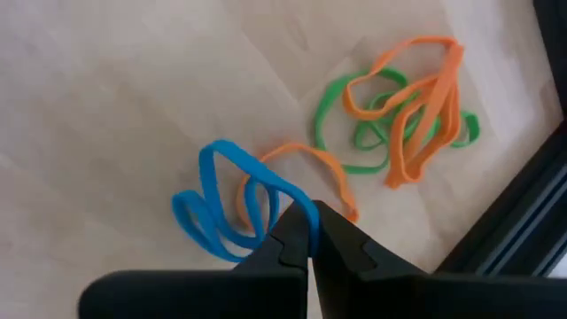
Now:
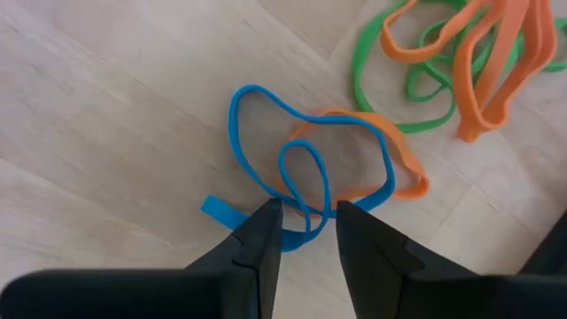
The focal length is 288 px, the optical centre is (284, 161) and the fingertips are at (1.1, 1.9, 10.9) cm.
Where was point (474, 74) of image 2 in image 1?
[404, 139]
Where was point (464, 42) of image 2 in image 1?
[401, 113]
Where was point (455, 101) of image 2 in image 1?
[389, 156]
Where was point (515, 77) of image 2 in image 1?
[430, 147]
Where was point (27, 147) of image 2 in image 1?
out of view
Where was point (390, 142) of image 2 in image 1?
[335, 178]
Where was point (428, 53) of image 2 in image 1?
[375, 115]
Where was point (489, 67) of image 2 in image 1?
[415, 136]
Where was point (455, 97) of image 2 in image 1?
[389, 153]
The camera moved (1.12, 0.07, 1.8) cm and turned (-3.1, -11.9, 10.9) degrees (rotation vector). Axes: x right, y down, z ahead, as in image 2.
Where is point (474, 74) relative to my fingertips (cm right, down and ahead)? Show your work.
Same point in image 1: (404, 139)
Lens distortion: small
Corrected for the turn = (404, 139) rotated by (3.1, 11.9, -10.9) degrees = (474, 88)
Shift in y = 88 - 74 = 14 px
Pixels from centre = 88 - 161 = -73 px
Depth = (focal length * move down - pixels from centre * move ahead) / shift = (288 * 0.07 - (-73) * 1.8) / 14 = (20.16 - (-131.4)) / 14 = 151.56 / 14 = 10.8 cm
Right of the camera = (x - centre x) * depth / focal length = (474 - 284) * 10.8 / 288 = 7.1 cm
Down from the camera = (y - centre y) * depth / focal length = (74 - 161) * 10.8 / 288 = -3.3 cm
Offset = (right, down, depth) - fingertips = (7.1, -3.3, 10.8) - (1.1, 1.9, 10.9) = (6.0, -5.2, -0.1) cm
Between the fingers? no
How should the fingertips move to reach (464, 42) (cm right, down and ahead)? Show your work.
Same point in image 1: (401, 113)
Lens distortion: small
Corrected for the turn = (401, 113) rotated by (3.1, 11.9, -10.9) degrees = (465, 60)
Shift in y = 60 - 42 = 18 px
Pixels from centre = 60 - 161 = -101 px
Depth = (focal length * move down - pixels from centre * move ahead) / shift = (288 * 0.07 - (-101) * 1.8) / 18 = (20.16 - (-181.8)) / 18 = 201.96 / 18 = 11.2 cm
Right of the camera = (x - centre x) * depth / focal length = (464 - 284) * 11.2 / 288 = 7.0 cm
Down from the camera = (y - centre y) * depth / focal length = (42 - 161) * 11.2 / 288 = -4.6 cm
Offset = (right, down, depth) - fingertips = (7.0, -4.6, 11.2) - (1.1, 1.9, 10.9) = (5.9, -6.5, 0.3) cm
Between the fingers? no
